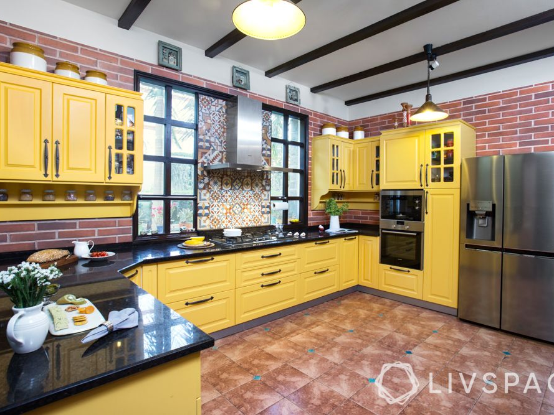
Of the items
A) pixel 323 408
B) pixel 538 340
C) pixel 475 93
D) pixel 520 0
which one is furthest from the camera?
pixel 475 93

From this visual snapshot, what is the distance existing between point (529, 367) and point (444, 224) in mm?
1489

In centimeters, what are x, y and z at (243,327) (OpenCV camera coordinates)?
(-32, 116, 297)

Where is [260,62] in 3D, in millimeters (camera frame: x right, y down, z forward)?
(-179, -1631, 3457)

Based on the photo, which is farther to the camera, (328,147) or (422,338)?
(328,147)

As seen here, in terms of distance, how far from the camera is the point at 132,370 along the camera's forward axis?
87cm

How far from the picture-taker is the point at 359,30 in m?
2.72

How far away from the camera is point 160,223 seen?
3.02 m

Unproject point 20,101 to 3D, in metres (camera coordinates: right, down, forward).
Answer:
(-1.62, -0.68, 1.99)

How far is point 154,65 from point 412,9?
7.39 feet

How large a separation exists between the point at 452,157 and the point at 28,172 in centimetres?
376

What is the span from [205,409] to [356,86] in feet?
12.9

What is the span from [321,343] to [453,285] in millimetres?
1696

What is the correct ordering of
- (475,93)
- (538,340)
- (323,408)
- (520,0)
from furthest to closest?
(475,93) > (538,340) > (520,0) > (323,408)

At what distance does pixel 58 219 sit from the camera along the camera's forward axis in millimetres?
2407

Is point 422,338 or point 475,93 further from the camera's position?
point 475,93

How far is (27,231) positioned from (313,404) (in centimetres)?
233

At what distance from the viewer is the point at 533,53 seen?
308 cm

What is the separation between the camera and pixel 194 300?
2585 millimetres

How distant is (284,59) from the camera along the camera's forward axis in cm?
338

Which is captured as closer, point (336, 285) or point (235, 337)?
point (235, 337)

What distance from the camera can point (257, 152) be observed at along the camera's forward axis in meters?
3.30

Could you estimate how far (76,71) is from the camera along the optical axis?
225 centimetres
